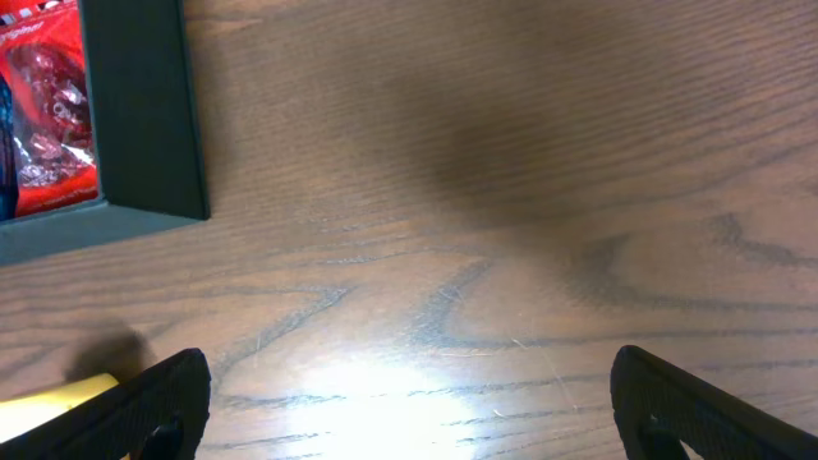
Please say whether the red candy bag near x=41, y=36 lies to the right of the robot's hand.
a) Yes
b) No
b
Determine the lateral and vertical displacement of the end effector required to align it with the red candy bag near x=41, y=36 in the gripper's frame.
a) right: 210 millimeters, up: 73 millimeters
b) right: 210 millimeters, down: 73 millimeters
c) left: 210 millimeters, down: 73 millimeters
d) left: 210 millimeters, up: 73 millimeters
d
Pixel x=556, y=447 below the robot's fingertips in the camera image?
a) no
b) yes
b
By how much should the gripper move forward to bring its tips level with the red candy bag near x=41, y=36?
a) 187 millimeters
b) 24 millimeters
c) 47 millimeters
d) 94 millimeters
a
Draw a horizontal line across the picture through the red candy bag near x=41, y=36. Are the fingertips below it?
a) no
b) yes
b
